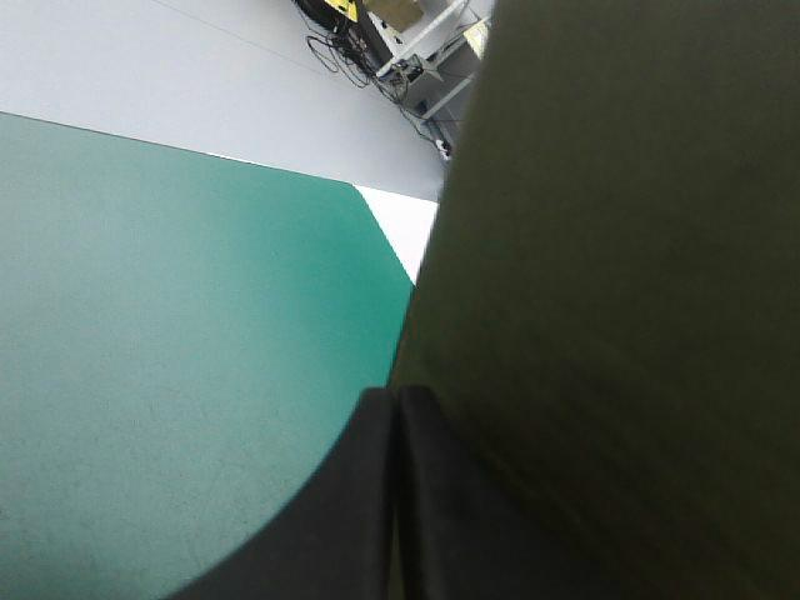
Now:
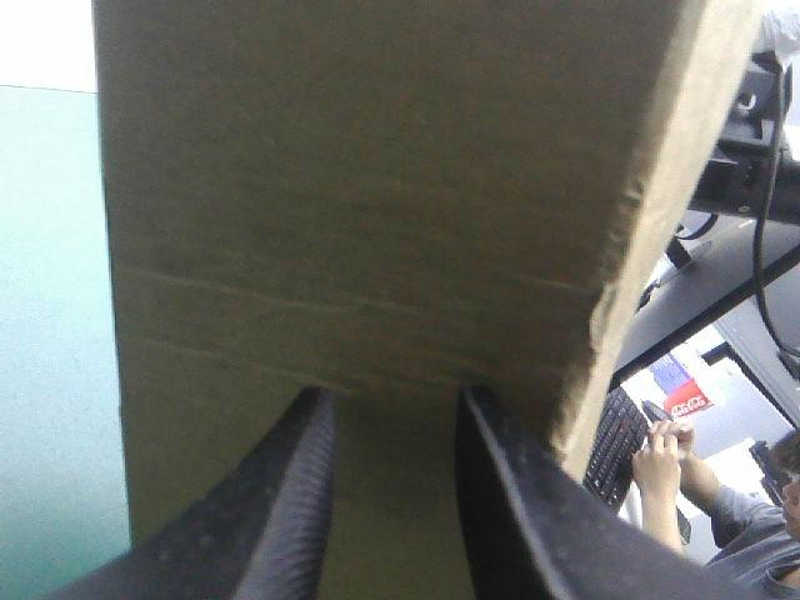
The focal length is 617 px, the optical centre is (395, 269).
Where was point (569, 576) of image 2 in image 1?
on the gripper
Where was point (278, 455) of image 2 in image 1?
on the gripper
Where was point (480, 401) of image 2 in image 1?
on the gripper
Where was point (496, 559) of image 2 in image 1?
on the gripper
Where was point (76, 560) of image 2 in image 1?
out of view
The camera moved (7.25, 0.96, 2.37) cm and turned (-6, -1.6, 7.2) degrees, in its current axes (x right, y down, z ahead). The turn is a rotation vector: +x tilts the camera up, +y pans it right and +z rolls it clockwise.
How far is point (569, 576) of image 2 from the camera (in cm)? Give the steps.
Same point in image 1: it moves with the camera, so can't triangulate
Depth by eye ≈ 6.2 cm
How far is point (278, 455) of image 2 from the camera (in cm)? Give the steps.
Same point in image 1: it moves with the camera, so can't triangulate
Depth by eye ≈ 8.9 cm
